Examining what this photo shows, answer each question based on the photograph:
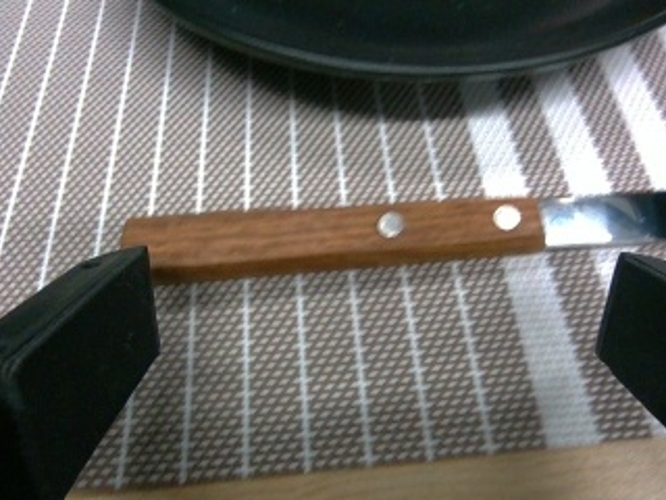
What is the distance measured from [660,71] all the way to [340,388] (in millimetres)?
133

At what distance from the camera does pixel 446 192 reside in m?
0.118

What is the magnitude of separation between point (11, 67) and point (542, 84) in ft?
0.539

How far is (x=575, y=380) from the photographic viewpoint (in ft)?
0.322

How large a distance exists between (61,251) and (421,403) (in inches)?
3.75

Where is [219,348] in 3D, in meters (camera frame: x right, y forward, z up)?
(-0.026, 0.103, -0.023)

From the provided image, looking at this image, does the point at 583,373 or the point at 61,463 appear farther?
the point at 583,373

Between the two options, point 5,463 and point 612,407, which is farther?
point 612,407

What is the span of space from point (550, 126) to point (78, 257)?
0.432ft

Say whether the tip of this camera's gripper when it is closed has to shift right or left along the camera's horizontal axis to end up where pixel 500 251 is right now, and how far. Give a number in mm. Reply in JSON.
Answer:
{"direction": "right", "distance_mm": 29}

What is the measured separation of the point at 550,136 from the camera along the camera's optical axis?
0.411 feet

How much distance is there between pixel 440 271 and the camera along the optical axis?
0.109m

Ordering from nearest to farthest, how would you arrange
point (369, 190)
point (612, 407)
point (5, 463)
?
1. point (5, 463)
2. point (612, 407)
3. point (369, 190)

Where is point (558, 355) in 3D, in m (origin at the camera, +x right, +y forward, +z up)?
(0.051, 0.100, -0.024)

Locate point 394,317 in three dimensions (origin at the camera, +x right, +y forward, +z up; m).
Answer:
(0.014, 0.105, -0.016)

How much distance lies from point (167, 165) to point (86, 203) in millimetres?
23

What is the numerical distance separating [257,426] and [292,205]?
5.4 centimetres

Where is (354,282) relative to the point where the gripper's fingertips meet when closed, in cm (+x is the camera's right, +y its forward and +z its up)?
(-0.5, -0.4, -0.1)

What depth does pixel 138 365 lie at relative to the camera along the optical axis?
7.9 cm

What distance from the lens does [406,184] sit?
0.120 metres

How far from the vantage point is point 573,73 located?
13.4cm

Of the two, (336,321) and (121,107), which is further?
(121,107)

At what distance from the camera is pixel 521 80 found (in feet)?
0.439

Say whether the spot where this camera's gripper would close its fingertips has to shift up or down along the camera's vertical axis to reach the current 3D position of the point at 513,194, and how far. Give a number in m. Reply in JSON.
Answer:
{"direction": "up", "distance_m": 0.021}

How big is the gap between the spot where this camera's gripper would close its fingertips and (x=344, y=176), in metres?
0.029

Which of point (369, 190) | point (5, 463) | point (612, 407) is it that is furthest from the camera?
point (369, 190)

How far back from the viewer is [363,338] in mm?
103
